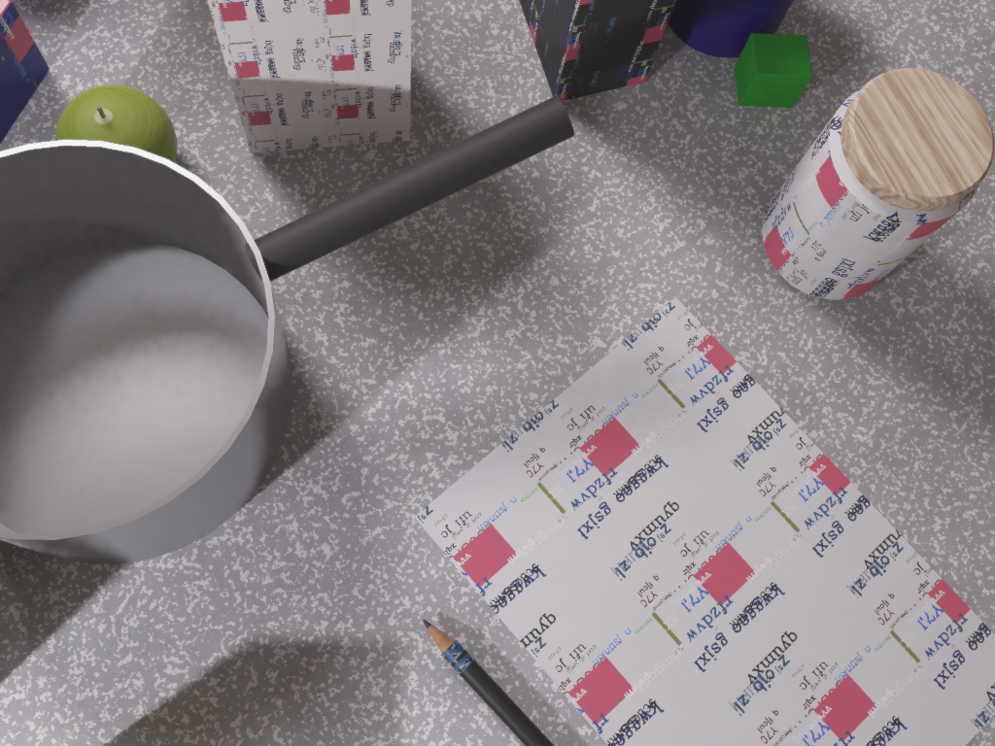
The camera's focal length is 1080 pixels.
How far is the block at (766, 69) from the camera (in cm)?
70.6
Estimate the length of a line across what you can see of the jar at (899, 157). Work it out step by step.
Actual size ≈ 14.9 cm
Edge pixels: (776, 268), (970, 94)
Apparent size = √((970 − 776)² + (268 − 94)²) = 261 px
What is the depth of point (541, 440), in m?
0.634
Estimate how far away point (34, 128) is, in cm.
66.5
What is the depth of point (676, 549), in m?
0.622
